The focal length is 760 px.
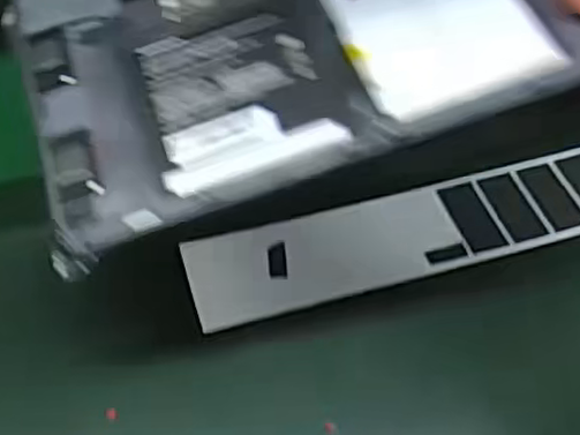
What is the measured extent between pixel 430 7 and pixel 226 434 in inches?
8.86

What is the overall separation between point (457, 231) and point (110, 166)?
229 mm

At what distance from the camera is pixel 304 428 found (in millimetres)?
384

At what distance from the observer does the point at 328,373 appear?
399 millimetres

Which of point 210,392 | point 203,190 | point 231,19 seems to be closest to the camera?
point 203,190

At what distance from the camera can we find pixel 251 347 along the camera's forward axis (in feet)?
1.340

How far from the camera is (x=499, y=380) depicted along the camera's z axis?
40.8 cm

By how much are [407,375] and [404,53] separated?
0.170 metres

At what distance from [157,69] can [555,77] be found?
0.546 ft

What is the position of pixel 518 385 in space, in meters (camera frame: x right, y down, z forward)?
(0.116, 0.086, 0.406)

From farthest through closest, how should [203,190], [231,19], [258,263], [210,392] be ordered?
[258,263], [210,392], [231,19], [203,190]

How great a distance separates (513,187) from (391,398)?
16.6 centimetres

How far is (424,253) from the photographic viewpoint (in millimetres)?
450

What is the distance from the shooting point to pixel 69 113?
1.083 ft

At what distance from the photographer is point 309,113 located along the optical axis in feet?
1.032

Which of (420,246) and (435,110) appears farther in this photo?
(420,246)

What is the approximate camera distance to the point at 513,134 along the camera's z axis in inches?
20.09

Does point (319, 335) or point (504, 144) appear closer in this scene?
point (319, 335)

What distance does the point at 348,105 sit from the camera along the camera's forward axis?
314mm

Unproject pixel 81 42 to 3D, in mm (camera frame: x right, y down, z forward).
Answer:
(-98, -83, 350)

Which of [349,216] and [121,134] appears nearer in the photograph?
[121,134]

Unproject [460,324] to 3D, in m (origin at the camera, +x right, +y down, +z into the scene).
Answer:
(0.093, 0.058, 0.431)

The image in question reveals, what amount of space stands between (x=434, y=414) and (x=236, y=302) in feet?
0.382
